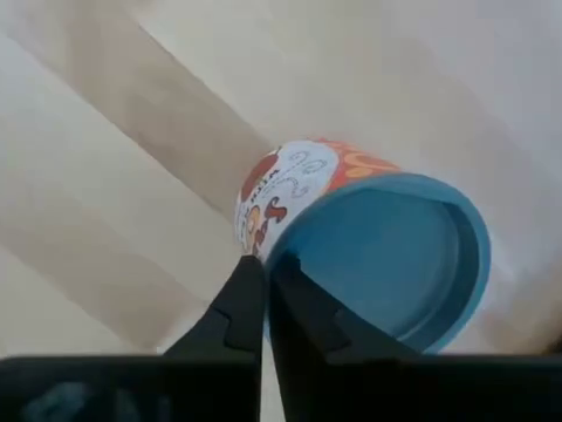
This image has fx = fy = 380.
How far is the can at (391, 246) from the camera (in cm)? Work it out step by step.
Actual size ≈ 8.5 cm
Opposite edges: (252, 171), (481, 294)
Size in the image = √((481 - 252)² + (294 - 171)²) = 260 px
Depth = focal length × actual size / size in the image = 380 × 8.5 / 260 = 12.4 cm
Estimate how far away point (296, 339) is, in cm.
7.3
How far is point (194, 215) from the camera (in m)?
0.210
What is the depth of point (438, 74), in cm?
20.2
